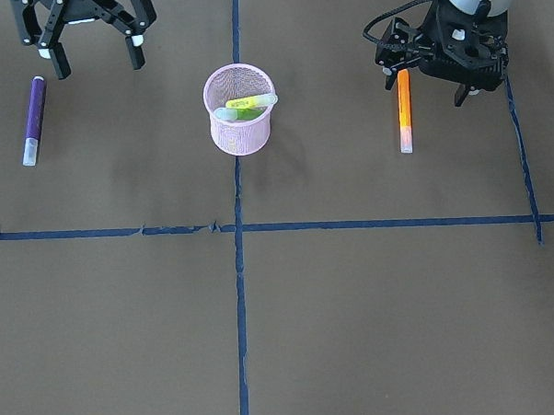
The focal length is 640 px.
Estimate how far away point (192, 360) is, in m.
0.763
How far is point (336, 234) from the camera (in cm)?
83.6
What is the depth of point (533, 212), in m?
0.860
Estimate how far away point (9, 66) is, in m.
0.919
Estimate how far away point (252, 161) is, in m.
0.874
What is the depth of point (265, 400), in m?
0.749
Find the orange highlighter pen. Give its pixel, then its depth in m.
(403, 75), 0.930 m
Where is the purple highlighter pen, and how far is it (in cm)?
(36, 109), 88.2 cm
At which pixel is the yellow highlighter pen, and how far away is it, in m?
(248, 102), 0.834 m
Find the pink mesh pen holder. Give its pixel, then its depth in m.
(227, 83), 0.859 m
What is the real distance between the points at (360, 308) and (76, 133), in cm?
45.1
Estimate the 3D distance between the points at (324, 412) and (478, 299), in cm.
24.1
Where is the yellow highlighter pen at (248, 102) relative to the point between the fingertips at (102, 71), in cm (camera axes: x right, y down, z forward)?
15.9, 2.6, 11.6
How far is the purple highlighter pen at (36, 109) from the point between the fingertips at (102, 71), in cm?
21.7
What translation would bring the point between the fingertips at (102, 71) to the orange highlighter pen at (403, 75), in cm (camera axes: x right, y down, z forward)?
38.0, -2.0, 21.2
